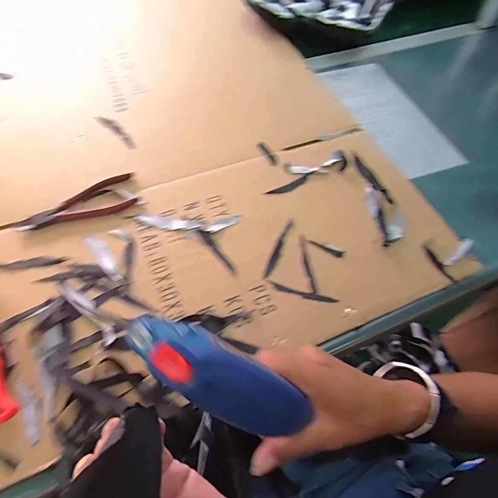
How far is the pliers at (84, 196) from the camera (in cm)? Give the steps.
Edges: (15, 227), (132, 173)
True span across the line of sight ≈ 17.5 cm
Span in the image = sqrt((132 - 15)^2 + (227 - 173)^2) = 129 px
Focal length ≈ 330 px
Depth = focal length * true span / span in the image = 330 * 17.5 / 129 = 44.8 cm
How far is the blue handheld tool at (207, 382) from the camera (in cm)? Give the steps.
Edges: (129, 324), (303, 428)
True span across the line of sight ≈ 12.6 cm
Span in the image = sqrt((303 - 129)^2 + (428 - 324)^2) = 203 px
Depth = focal length * true span / span in the image = 330 * 12.6 / 203 = 20.5 cm
